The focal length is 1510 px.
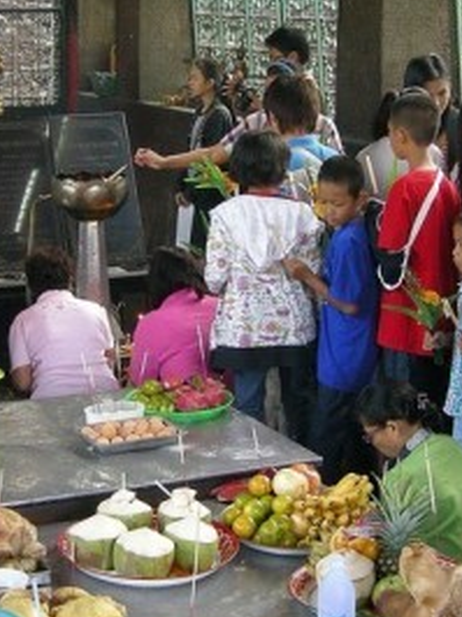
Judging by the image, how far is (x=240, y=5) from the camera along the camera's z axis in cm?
1056

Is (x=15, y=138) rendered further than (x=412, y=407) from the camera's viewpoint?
Yes

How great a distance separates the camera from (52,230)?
8.82m

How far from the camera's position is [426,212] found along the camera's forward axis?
4836mm

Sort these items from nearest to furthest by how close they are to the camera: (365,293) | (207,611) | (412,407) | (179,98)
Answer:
(207,611)
(412,407)
(365,293)
(179,98)

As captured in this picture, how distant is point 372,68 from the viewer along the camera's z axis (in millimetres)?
8401

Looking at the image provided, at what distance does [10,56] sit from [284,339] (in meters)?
8.11

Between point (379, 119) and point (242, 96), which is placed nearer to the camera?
point (379, 119)

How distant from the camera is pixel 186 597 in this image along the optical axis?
10.4ft

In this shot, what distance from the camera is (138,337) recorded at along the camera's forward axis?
498 cm

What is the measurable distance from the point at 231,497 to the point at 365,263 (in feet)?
4.99

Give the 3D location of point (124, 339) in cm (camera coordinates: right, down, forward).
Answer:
(-45, 13, 628)

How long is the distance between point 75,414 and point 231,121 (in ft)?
11.3

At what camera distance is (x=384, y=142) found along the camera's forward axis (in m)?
6.00

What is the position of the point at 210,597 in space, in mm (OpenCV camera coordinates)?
(-44, 603, 3163)

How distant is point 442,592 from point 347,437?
7.86 ft

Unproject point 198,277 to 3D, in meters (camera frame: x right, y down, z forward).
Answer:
(-0.11, -0.11, 5.15)

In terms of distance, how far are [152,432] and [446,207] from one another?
1.38m

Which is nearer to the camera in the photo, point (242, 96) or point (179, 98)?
point (242, 96)

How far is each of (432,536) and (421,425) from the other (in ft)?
2.23

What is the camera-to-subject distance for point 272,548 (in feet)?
11.0

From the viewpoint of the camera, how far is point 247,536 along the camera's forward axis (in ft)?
11.1

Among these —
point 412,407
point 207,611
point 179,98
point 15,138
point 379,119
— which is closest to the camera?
point 207,611
